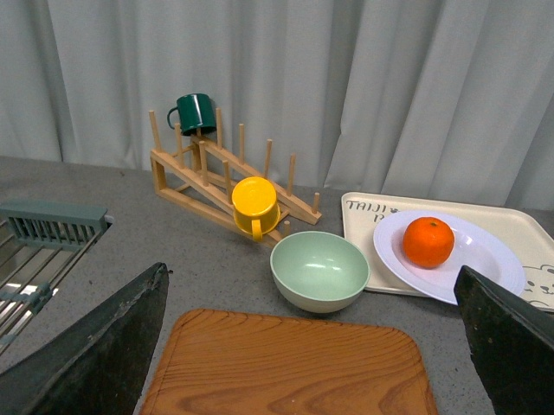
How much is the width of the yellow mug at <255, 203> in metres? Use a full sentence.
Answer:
A grasp on the yellow mug at <255, 203> requires a jaw opening of about 0.069 meters.
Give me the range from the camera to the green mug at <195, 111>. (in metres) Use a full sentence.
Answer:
From the lens, the green mug at <195, 111> is about 0.678 meters away.
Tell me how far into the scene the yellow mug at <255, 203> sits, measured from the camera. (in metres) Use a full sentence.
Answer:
The distance from the camera to the yellow mug at <255, 203> is 0.512 meters.
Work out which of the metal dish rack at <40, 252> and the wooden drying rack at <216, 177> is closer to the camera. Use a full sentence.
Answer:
Depth-wise, of the metal dish rack at <40, 252> and the wooden drying rack at <216, 177>, the nearer is the metal dish rack.
